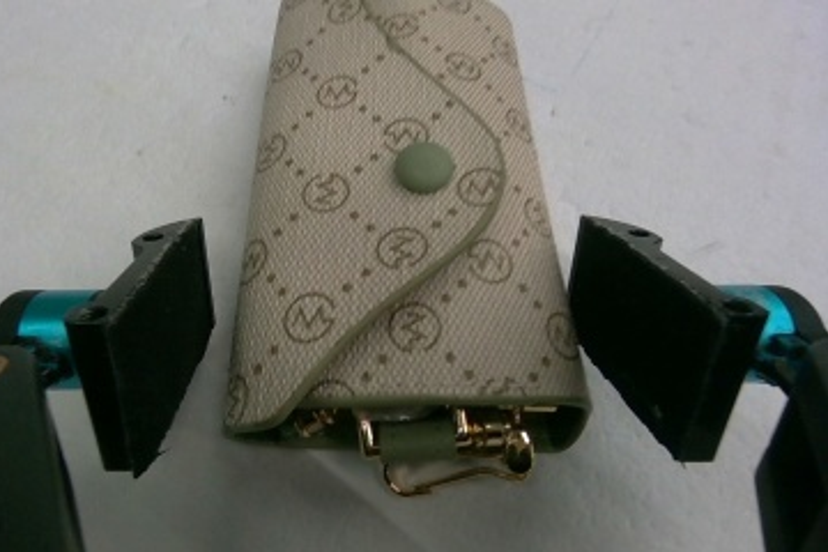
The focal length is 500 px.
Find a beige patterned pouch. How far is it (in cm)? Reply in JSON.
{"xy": [405, 343], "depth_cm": 7.7}
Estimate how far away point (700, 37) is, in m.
0.149
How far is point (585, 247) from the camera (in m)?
0.092
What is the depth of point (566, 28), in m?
0.149
